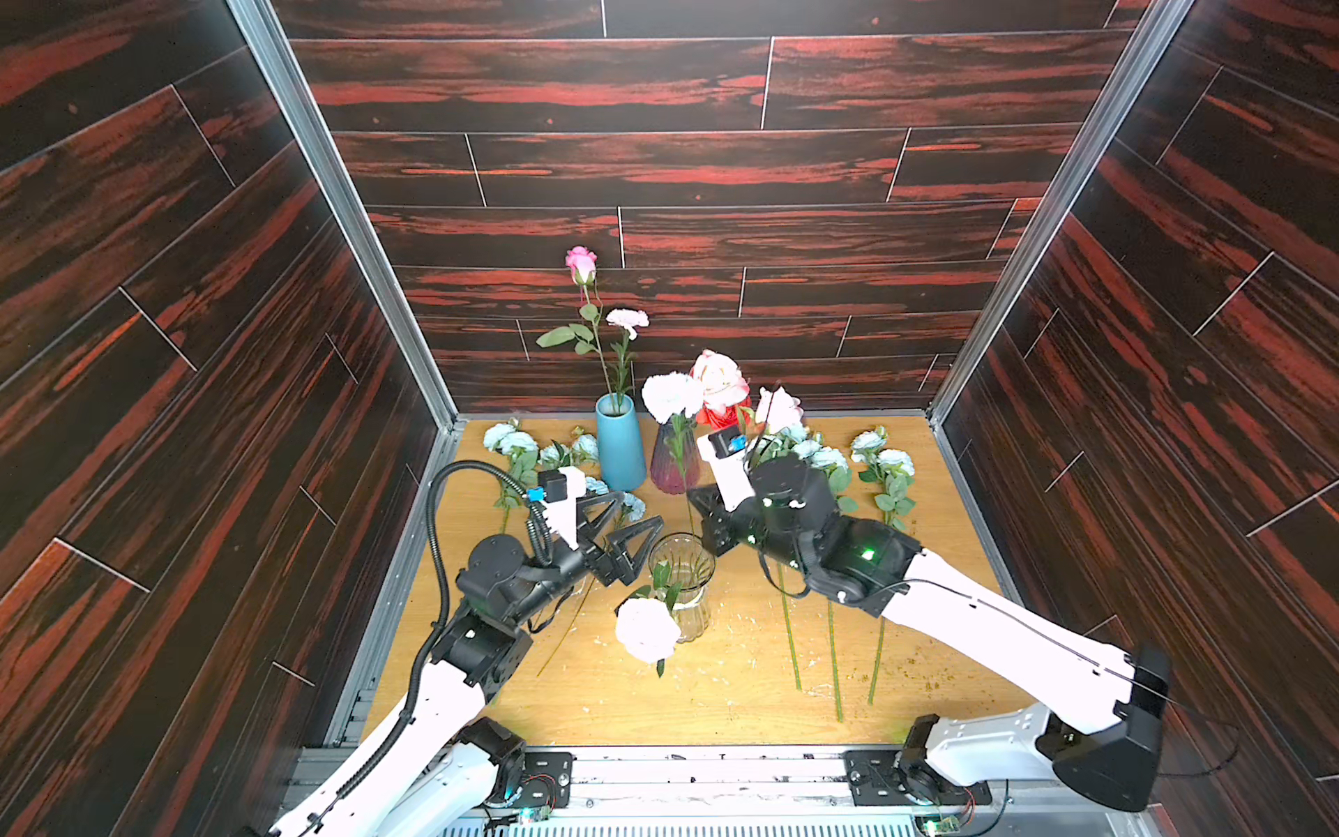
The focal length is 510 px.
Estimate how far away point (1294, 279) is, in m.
0.54
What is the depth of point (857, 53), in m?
0.70
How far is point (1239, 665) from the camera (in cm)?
60.1
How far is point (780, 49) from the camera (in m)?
0.70
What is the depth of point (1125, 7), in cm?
68.1
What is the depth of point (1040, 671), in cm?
42.3
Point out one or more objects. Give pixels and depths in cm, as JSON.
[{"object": "pink carnation flower", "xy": [632, 319], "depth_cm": 89.2}, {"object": "pink rose bud stem", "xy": [581, 261], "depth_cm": 86.0}]
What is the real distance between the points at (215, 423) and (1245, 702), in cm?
127.0
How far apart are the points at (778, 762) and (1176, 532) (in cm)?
62.7
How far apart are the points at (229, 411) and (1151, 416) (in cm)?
121.6
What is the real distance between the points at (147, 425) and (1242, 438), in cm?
121.5
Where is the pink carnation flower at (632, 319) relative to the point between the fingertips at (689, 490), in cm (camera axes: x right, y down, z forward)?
-9.1, -28.9, 20.8
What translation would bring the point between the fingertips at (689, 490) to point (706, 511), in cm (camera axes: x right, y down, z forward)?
1.4, 1.8, -10.6
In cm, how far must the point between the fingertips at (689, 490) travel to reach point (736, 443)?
14.4
